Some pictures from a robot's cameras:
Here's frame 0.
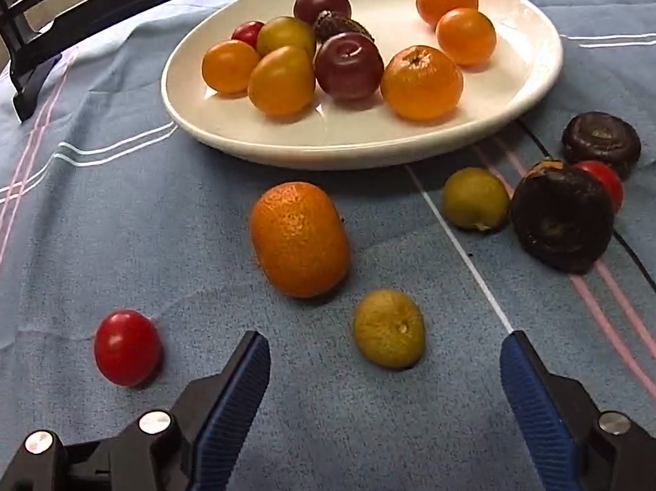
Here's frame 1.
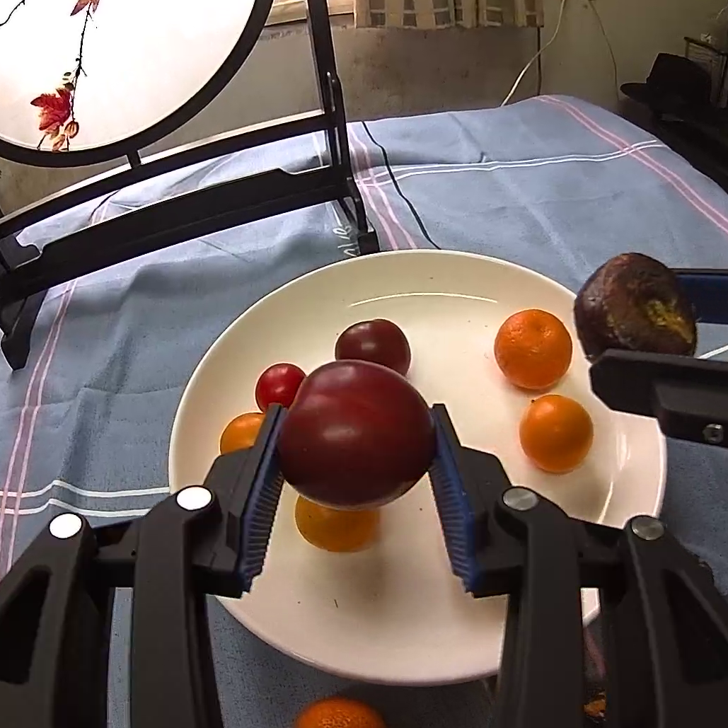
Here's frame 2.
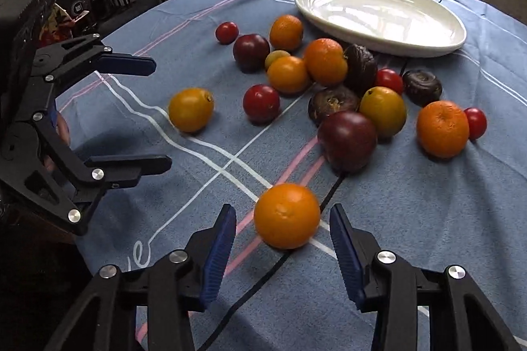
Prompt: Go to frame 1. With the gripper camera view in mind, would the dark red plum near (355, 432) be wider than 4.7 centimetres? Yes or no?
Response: No

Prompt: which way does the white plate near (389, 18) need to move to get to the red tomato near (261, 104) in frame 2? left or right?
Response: left

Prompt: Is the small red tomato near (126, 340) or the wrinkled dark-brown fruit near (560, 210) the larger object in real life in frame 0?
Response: wrinkled dark-brown fruit

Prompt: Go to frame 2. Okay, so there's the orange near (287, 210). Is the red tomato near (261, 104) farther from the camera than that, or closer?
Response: farther

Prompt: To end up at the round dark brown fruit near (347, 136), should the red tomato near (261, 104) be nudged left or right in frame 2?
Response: right

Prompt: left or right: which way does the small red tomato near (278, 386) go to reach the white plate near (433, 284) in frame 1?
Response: right

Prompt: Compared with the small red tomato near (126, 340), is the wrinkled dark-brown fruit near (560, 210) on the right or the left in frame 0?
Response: right

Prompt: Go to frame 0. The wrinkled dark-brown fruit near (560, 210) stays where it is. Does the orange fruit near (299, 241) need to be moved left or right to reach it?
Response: right

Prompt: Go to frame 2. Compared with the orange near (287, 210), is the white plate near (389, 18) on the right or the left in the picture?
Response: right

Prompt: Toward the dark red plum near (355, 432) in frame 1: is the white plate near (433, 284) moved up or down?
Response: down

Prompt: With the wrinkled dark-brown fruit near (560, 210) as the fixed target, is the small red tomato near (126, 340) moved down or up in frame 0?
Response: up

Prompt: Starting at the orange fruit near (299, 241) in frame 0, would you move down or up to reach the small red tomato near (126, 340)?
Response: down

